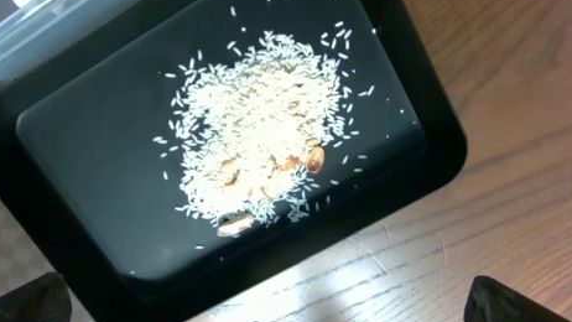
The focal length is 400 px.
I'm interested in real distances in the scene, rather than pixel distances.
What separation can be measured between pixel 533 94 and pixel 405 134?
0.301ft

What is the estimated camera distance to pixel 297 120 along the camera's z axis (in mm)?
275

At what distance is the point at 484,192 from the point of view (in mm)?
302

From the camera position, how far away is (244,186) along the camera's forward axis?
0.934ft

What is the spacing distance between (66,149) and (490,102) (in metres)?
0.30

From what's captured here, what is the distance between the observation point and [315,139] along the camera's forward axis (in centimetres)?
28.0

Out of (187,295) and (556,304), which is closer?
(187,295)

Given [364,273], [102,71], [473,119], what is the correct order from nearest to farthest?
[102,71] → [473,119] → [364,273]

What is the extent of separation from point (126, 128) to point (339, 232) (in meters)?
0.16

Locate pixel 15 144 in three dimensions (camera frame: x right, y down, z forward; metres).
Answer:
(-0.187, -0.012, 0.266)

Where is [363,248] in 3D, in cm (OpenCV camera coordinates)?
(5.8, 6.6, 30.7)

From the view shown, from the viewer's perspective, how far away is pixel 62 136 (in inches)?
10.67

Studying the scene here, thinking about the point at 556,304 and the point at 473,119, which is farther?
the point at 556,304

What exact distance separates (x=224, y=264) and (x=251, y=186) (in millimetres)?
65

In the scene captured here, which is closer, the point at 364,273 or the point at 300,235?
the point at 300,235

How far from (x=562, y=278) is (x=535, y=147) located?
111 millimetres

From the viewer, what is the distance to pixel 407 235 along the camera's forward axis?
0.31 m

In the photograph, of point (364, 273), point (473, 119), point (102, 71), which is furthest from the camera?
point (364, 273)

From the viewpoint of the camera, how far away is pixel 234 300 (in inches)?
12.28

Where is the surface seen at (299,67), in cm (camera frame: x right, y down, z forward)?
(0.8, -6.2, 26.8)

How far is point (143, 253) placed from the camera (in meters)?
0.30

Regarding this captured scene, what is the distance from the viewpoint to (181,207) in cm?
28.8

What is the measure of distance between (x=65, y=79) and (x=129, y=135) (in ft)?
0.18
